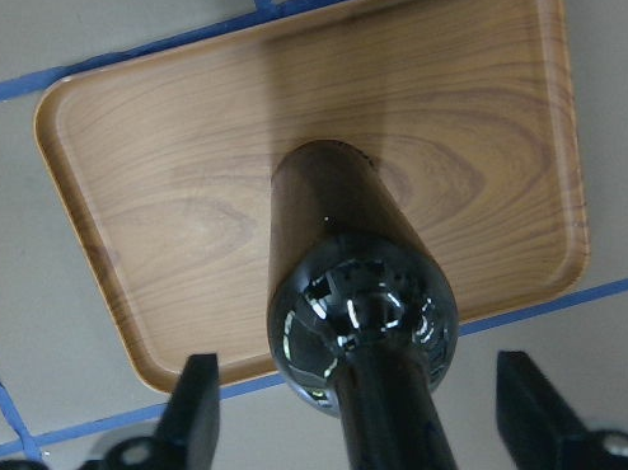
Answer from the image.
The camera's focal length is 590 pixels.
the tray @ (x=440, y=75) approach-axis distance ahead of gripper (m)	0.20
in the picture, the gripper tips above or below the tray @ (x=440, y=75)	below
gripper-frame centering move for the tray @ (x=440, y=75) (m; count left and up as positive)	(-0.07, 0.09)
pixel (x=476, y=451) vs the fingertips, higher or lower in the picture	lower
